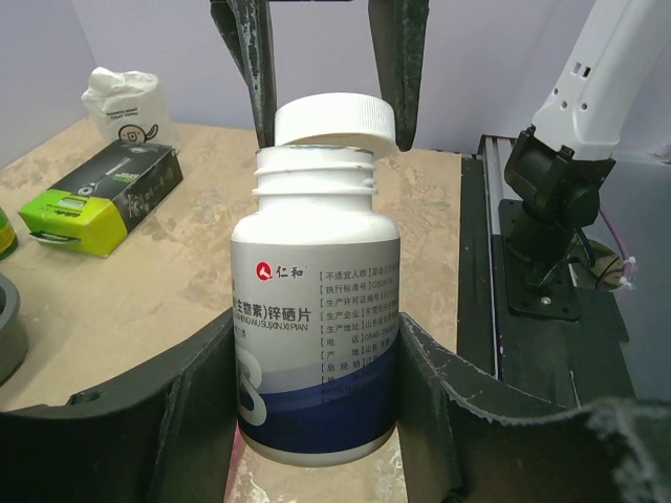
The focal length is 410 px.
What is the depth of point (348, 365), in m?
0.11
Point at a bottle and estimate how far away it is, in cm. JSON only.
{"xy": [315, 314], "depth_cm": 10.3}
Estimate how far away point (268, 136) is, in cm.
12.7
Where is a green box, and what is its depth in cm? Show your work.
Location: (94, 194)
Edge pixels: (47, 243), (177, 150)
Apparent span = √((177 - 47)² + (243 - 150)²) = 160 px
Actual span ≈ 20.6 cm
Depth = focal length × actual span / apparent span = 410 × 20.6 / 160 = 52.8 cm
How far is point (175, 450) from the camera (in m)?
0.08
